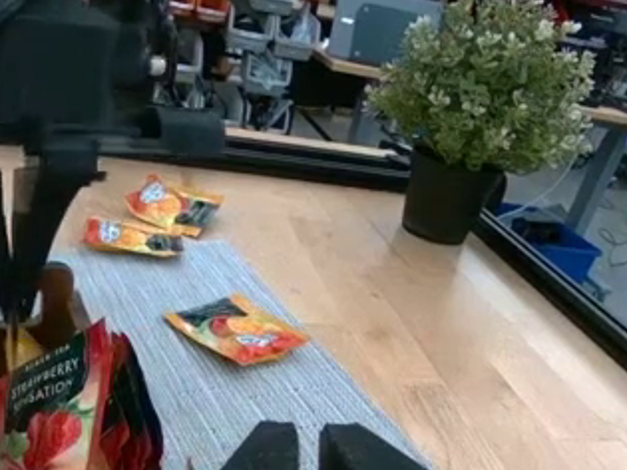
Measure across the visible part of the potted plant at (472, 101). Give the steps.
True size ≈ 15.8 cm
Edge pixels: (413, 24), (525, 171)
Size in pixels = √((525 - 413)² + (171 - 24)²) = 185 px
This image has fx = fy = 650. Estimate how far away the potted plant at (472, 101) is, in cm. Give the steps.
Distance = focal length · true size / size in pixels = 650 · 15.8 / 185 = 55.5 cm
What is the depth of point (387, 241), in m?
0.605
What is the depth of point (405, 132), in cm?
58.1
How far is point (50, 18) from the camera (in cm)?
19.3
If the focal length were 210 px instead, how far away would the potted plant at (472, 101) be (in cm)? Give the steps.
Distance = focal length · true size / size in pixels = 210 · 15.8 / 185 = 17.9 cm
